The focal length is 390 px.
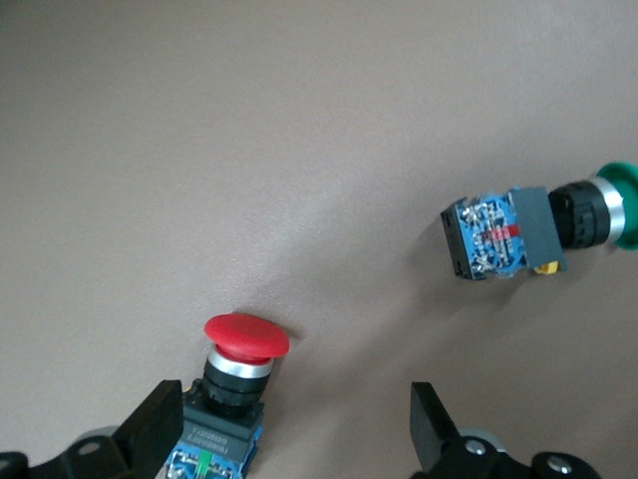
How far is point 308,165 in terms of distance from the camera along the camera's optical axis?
0.645 ft

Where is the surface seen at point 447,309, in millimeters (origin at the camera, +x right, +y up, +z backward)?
(61, -32, -189)

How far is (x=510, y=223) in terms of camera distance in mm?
161

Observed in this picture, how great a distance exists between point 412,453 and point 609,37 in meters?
0.23

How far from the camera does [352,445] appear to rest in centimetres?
19.0

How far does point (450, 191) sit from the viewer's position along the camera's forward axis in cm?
19.1

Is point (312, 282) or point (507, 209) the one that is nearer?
point (507, 209)

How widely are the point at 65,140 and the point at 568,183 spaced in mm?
254

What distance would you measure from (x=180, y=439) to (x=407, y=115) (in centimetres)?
18.4

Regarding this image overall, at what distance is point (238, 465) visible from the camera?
0.533ft

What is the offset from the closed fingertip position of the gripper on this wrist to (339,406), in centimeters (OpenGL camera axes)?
(1.9, -1.8, -2.7)

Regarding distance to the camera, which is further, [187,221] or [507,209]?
[187,221]

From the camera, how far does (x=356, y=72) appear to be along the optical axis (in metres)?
0.20

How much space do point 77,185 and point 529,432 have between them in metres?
0.26

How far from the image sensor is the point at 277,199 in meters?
0.20

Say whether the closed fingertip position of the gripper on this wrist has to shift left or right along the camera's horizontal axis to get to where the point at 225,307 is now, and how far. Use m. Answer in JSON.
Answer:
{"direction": "left", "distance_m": 0.039}

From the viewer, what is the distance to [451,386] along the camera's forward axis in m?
0.19

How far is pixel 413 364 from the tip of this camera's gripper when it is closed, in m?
0.06

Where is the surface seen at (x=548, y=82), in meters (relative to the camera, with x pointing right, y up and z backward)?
(0.113, 0.080, -0.190)

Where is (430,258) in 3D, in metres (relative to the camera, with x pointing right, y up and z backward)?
(0.053, -0.007, -0.191)

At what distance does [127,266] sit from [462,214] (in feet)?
0.55

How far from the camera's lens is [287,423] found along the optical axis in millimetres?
193

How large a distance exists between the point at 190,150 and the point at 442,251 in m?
0.14

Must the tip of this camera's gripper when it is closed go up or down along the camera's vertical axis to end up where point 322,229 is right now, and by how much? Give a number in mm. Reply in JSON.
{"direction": "up", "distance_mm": 70}

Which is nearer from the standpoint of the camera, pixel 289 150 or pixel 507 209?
pixel 507 209
